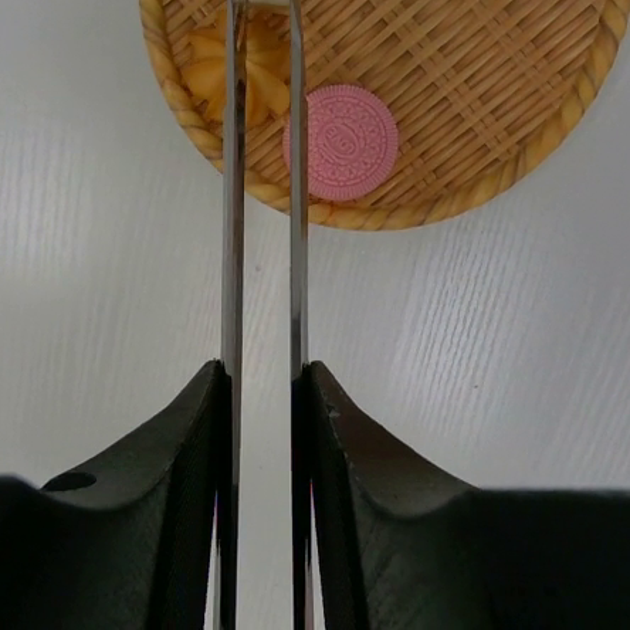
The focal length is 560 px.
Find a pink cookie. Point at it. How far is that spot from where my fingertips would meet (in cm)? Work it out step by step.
Where the fingertips would meet: pixel (264, 369), depth ≈ 14.9 cm
Pink cookie: pixel (352, 125), depth ≈ 21.2 cm
Ahead = object depth - fingertip depth = 21.2 - 14.9 = 6.3 cm
Right of the fingertips ≈ 3.2 cm
Down from the fingertips ≈ -8.4 cm
Total distance = sqrt(ahead^2 + right^2 + down^2) = sqrt(6.3^2 + 3.2^2 + (-8.4)^2) = 11.0 cm
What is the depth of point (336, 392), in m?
0.118
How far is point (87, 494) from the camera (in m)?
0.064
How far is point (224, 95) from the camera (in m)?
0.209
